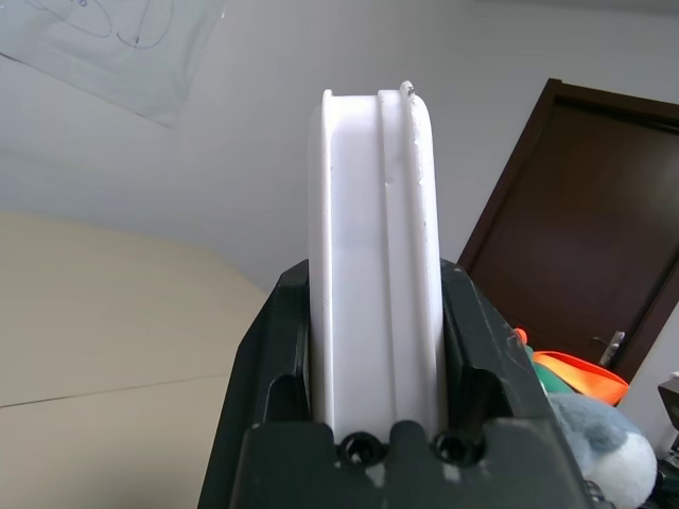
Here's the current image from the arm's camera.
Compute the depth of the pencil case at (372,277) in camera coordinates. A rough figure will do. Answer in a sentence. It's roughly 9 centimeters from the lens.
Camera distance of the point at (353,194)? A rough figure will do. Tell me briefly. 9 centimeters, roughly.
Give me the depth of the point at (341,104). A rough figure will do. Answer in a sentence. I'd estimate 10 centimeters.
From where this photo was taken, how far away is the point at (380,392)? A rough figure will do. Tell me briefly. Approximately 8 centimeters.
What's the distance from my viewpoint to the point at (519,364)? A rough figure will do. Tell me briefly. 7 centimeters from the camera.
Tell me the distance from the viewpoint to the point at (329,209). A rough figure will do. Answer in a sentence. Its depth is about 9 centimeters.
